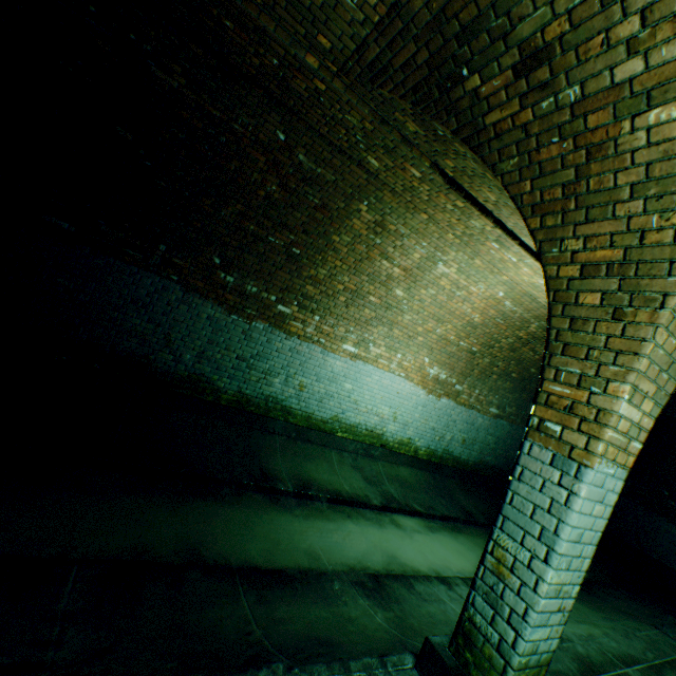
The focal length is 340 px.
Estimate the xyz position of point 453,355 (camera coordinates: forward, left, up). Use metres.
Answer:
(8.12, -2.78, -0.42)

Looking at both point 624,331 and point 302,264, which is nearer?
point 624,331

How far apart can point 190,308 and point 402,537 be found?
504cm

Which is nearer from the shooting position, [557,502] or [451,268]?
[557,502]

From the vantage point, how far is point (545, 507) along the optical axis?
218 centimetres

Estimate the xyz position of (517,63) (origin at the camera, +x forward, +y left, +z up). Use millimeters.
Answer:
(2252, -1193, 1826)

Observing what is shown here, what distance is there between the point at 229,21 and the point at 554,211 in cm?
328

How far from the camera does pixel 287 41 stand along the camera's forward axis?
3.07m

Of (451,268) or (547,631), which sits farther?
(451,268)

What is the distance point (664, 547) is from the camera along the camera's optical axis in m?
8.61

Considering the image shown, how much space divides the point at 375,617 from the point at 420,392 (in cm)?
529

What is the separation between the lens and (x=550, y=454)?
2.26 metres

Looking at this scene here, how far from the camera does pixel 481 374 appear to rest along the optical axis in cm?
871

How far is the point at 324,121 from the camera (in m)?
3.91

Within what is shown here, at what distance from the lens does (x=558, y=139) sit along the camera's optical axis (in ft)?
7.50

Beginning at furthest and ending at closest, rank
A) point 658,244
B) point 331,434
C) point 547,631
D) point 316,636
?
point 331,434 → point 316,636 → point 547,631 → point 658,244

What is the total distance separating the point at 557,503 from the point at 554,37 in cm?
285

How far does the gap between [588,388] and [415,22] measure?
2.87 meters

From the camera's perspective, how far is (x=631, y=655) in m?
3.77

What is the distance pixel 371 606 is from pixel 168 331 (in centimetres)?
461

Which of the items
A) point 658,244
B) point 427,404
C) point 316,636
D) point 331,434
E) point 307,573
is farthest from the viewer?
point 427,404

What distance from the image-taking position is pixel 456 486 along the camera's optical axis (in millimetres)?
8547

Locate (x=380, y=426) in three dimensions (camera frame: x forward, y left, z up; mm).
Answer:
(7652, -968, -1997)
